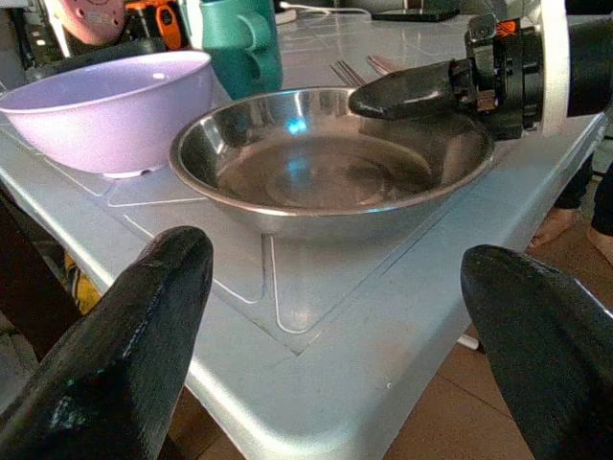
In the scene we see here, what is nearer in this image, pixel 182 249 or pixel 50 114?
pixel 182 249

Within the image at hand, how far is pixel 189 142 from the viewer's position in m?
0.215

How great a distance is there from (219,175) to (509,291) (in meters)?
0.184

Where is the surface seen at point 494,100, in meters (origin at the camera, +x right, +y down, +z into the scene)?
(0.092, -0.064, 0.194)

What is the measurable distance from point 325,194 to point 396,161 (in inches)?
2.00

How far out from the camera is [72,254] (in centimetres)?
22.2

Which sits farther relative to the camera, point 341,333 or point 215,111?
point 215,111

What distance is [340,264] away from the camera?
172mm

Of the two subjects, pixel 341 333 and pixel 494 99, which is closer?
pixel 341 333

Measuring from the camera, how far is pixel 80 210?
24.3 cm

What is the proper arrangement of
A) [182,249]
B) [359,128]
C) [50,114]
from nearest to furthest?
1. [182,249]
2. [50,114]
3. [359,128]

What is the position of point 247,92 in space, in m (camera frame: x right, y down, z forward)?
(-0.053, -0.117, 0.335)

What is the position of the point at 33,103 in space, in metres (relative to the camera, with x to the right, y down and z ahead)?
(-0.196, -0.089, 0.275)

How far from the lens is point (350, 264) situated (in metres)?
0.171

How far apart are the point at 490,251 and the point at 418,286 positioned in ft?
0.216

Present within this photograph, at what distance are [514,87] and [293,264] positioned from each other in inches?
5.31

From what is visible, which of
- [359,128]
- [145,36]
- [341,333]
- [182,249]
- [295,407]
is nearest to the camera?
[182,249]

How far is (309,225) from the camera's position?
15.7 cm

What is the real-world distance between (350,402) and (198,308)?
56mm

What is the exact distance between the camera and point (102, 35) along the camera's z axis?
2.004ft

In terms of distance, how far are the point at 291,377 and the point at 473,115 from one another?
0.166m

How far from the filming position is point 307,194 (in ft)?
0.731

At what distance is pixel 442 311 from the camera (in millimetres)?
143
